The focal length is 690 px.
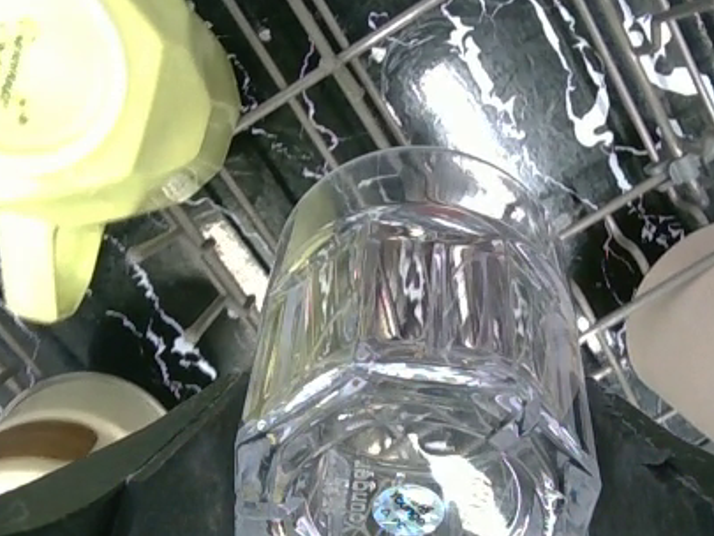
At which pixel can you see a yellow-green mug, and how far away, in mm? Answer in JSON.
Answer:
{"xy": [37, 74], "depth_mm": 164}

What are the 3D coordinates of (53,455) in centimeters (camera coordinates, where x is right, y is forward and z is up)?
(-9.8, 23.0, -6.1)

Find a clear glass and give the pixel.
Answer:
(422, 409)

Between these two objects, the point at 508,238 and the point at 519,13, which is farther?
the point at 519,13

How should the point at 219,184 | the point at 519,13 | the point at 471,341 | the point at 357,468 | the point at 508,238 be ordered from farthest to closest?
the point at 219,184 > the point at 519,13 > the point at 508,238 > the point at 471,341 > the point at 357,468

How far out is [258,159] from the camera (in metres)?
0.318

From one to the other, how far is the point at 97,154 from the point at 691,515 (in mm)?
148

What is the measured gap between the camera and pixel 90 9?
0.531 ft

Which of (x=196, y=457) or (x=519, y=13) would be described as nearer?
(x=196, y=457)

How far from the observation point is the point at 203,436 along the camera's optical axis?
115 mm

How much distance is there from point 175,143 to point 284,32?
13.7 cm

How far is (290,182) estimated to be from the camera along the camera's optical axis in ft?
1.048

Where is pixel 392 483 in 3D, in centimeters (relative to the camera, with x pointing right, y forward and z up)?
(0.6, 11.4, -3.7)

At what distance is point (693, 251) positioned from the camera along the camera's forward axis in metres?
0.258

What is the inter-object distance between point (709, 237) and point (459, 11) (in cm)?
14.2

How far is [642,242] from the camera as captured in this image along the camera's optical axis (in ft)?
1.060

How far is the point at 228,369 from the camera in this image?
0.344 meters

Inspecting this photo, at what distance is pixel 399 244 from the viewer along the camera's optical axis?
134mm

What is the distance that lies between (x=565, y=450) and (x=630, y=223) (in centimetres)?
23.8
